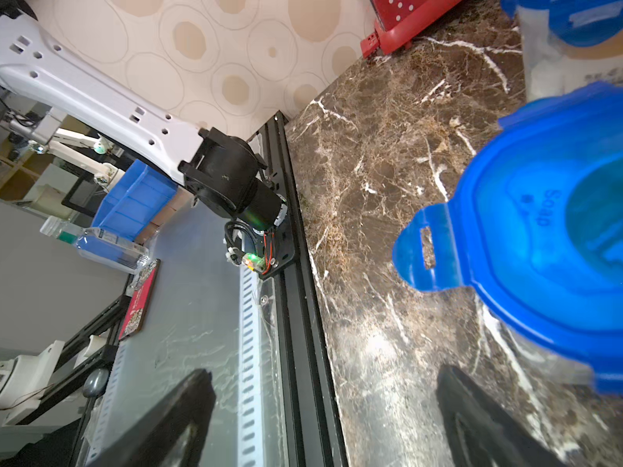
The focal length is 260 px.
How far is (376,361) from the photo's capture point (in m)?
0.241

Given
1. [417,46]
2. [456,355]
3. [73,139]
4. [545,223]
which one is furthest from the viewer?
[73,139]

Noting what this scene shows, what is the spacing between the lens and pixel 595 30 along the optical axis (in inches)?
4.63

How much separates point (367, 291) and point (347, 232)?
0.082 meters

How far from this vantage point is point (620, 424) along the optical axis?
0.140 metres

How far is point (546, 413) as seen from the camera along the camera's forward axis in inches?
6.28

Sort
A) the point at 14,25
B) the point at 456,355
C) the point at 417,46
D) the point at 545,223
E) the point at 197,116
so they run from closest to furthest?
the point at 545,223 < the point at 456,355 < the point at 14,25 < the point at 417,46 < the point at 197,116

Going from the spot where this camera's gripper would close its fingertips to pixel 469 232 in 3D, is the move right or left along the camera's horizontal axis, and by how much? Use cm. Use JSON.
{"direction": "right", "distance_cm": 5.2}

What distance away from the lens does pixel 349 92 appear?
477 millimetres

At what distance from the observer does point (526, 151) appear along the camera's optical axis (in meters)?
0.093

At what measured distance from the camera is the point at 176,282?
21.91 inches

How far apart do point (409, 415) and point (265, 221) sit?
0.287 m

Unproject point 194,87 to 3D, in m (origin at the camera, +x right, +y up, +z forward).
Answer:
(-0.250, 0.292, 0.572)

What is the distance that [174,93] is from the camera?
574 millimetres

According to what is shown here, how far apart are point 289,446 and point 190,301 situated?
1.034ft

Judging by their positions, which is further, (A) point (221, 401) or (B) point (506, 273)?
(A) point (221, 401)

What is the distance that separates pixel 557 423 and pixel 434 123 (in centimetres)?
28.9

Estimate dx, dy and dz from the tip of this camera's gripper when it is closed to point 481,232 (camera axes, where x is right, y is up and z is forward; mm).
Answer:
(56, 50, -5)

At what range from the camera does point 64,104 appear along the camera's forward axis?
11.06 inches

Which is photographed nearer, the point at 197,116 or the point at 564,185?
the point at 564,185

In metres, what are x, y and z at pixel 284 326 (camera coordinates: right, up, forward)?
(-0.033, -0.106, 0.325)

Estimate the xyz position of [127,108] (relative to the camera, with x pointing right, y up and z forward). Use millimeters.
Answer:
(-203, 129, 299)

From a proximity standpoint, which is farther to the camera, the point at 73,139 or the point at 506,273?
the point at 73,139

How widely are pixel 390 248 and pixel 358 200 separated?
0.283 feet

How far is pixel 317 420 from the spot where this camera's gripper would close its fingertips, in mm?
192

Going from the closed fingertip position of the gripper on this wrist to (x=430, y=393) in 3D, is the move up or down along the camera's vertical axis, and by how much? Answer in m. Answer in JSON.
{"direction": "down", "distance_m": 0.068}

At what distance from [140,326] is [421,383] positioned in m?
0.567
